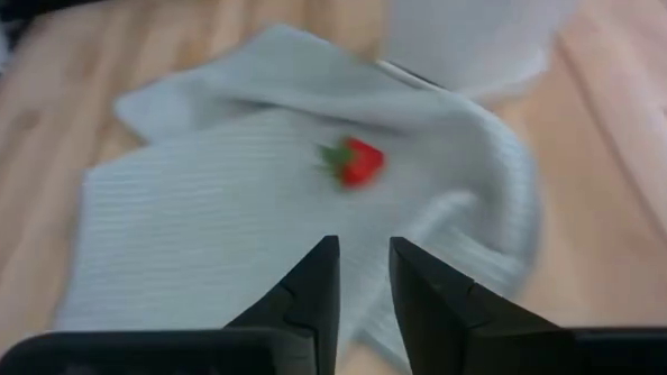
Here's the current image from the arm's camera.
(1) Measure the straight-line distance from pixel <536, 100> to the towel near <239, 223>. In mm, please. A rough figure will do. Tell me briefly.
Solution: The distance of pixel <536, 100> from the towel near <239, 223> is about 231 mm.
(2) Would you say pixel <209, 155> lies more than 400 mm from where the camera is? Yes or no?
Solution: no
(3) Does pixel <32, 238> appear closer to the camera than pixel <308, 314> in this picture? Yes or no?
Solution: no
